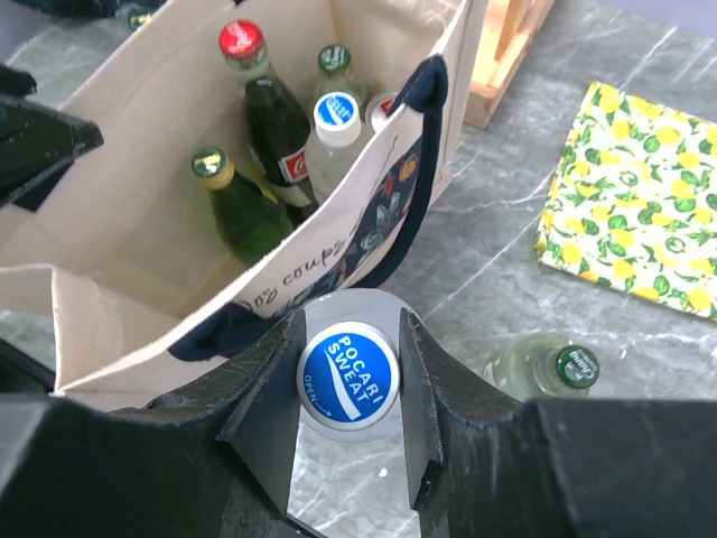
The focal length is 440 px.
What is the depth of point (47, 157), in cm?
25.4
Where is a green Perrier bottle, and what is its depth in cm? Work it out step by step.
Pixel: (252, 223)
Endpoints: (215, 221), (254, 182)
Size in the image = sqrt((254 - 215)**2 + (221 - 182)**2) = 55 px
True size ~ 4.7 cm
Depth = focal length * true size / size in the image = 440 * 4.7 / 55 = 37.6 cm
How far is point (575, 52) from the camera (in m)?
0.547
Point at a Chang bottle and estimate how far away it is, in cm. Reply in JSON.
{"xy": [334, 56], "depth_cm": 35.5}
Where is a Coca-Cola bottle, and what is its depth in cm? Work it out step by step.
Pixel: (277, 122)
Endpoints: (246, 128), (302, 111)
Size in the image = sqrt((302 - 246)**2 + (128 - 111)**2) = 59 px
True size ~ 4.5 cm
Depth = focal length * true size / size in the image = 440 * 4.5 / 59 = 33.6 cm
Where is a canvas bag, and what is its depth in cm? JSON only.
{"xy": [120, 257], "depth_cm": 34.6}
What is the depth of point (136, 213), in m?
0.340
